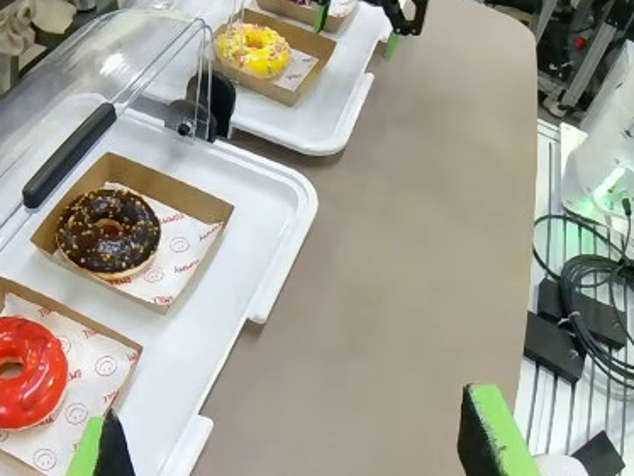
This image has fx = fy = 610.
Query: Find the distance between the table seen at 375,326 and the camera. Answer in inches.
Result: 22.2 inches.
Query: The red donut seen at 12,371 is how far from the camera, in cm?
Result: 42.1 centimetres.
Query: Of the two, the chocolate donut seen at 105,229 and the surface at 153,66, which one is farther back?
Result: The chocolate donut seen at 105,229.
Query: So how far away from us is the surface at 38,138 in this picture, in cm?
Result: 35.8 centimetres.
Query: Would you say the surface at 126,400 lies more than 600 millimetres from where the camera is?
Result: No.
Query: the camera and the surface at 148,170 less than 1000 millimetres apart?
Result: Yes.
